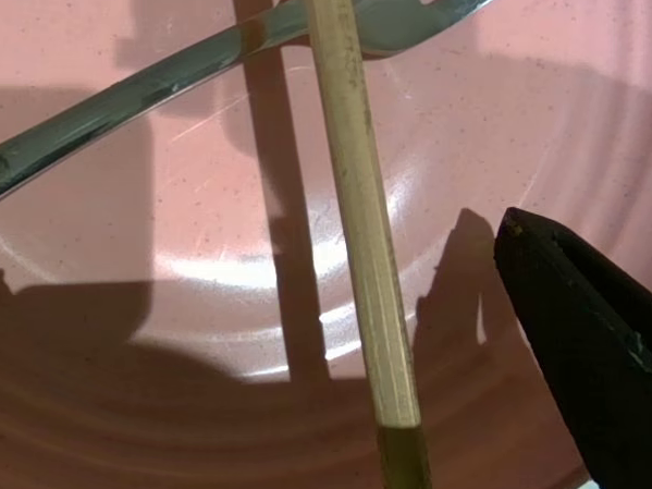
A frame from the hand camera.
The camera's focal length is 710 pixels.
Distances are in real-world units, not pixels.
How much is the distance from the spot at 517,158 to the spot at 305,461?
~2.7 inches

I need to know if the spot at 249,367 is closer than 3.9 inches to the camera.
Nope

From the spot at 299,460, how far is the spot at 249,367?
~0.8 inches

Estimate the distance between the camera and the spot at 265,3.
~5.4 inches

